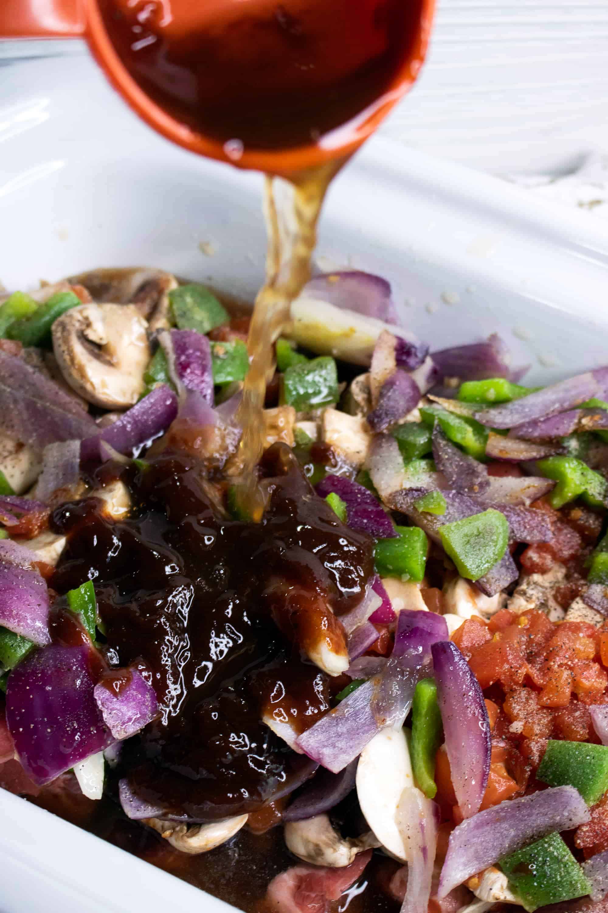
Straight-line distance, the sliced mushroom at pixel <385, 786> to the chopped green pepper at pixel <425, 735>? 0.019 meters
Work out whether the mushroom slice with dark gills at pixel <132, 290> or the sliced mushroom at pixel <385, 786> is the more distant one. the mushroom slice with dark gills
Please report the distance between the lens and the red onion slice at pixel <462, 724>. 0.358 meters
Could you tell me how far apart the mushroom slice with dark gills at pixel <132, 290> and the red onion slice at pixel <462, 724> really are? 0.222 meters
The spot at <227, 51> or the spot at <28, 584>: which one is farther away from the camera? the spot at <28, 584>
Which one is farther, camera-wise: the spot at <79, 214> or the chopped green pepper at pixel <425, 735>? the spot at <79, 214>
